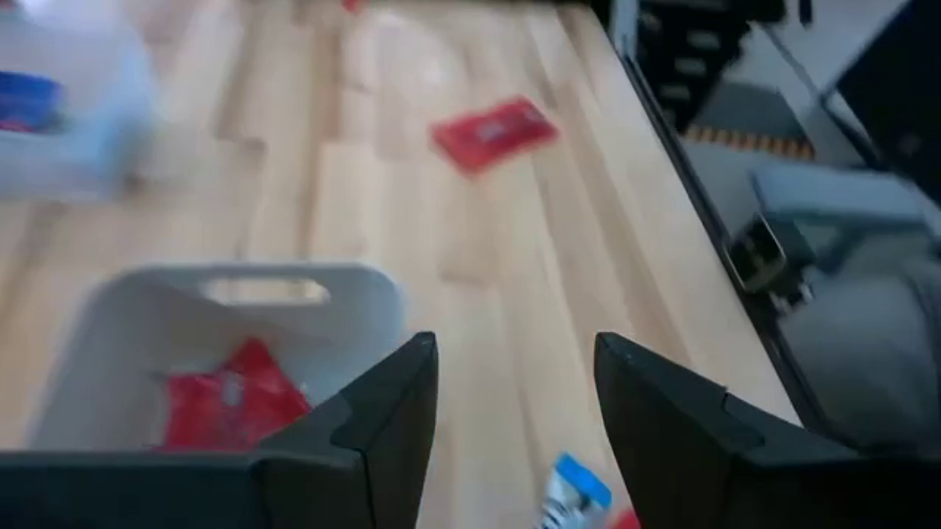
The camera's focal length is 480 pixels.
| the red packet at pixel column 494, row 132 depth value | 42.8 centimeters. |
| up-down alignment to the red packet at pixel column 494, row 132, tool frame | Up 2.4 centimeters. |
